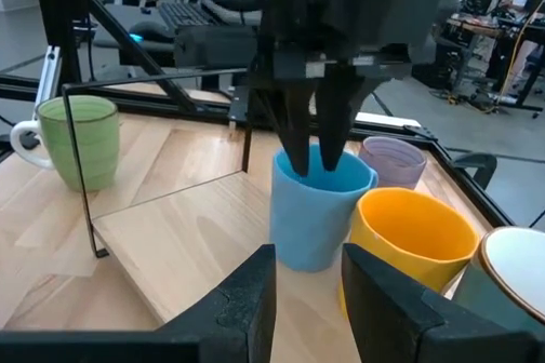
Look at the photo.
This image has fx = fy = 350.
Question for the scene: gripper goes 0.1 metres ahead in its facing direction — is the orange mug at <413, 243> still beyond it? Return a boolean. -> True
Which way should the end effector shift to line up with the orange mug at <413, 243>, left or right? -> Right
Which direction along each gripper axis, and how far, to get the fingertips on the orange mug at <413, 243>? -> Right: 0.101 metres / down: 0.085 metres / forward: 0.167 metres
